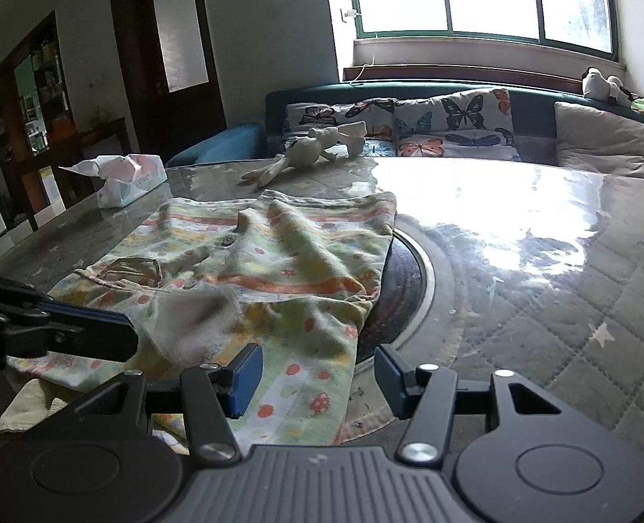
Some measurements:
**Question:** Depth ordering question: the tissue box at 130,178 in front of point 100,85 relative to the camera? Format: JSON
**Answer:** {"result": true}

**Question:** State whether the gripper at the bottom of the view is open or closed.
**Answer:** Open

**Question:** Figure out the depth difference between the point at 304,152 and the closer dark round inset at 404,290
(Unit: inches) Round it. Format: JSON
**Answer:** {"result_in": 10}

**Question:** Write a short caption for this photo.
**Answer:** Pastel patterned cloth on a shiny table

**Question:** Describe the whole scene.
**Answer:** A rumpled pastel cloth with a colourful pattern lies on a glossy table, with a pale soft toy and a white packet of tissues near the far edge. Behind the table is a blue sofa with butterfly-print cushions beneath a window. Black gripper parts with blue tips show at the bottom of the view.

